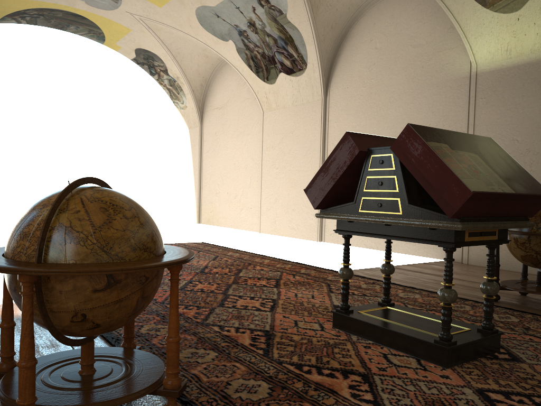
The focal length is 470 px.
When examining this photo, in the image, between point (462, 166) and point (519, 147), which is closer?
point (462, 166)

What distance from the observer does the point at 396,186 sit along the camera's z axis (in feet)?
13.1

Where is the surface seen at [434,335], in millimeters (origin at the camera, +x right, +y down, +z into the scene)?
(1394, 1053, 3994)

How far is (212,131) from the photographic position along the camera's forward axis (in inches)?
763

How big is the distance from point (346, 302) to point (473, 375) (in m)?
1.42

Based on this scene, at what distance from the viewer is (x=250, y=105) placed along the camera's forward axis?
1708 centimetres

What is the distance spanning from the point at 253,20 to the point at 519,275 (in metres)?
9.82

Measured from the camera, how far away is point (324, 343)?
4261 mm

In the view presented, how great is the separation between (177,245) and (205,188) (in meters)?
8.45

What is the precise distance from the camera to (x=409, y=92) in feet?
37.2

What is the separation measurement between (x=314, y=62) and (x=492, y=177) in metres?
10.5

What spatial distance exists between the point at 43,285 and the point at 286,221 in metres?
12.8

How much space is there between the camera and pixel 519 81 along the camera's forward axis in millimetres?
9107

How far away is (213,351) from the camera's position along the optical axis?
3.98 metres

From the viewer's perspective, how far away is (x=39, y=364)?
2994 mm

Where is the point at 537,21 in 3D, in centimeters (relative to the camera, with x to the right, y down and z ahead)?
(494, -352, 866)

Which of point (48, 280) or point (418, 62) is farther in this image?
point (418, 62)

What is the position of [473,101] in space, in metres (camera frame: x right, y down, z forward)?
(4.28, -2.33, 9.87)

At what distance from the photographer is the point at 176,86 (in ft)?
64.9

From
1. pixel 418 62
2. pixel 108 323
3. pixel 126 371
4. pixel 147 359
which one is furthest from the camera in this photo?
pixel 418 62

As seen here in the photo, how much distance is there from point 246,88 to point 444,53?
8325 mm

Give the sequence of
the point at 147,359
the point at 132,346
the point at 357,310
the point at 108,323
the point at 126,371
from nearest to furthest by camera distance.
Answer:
the point at 108,323, the point at 126,371, the point at 147,359, the point at 132,346, the point at 357,310

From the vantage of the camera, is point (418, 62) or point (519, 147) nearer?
point (519, 147)
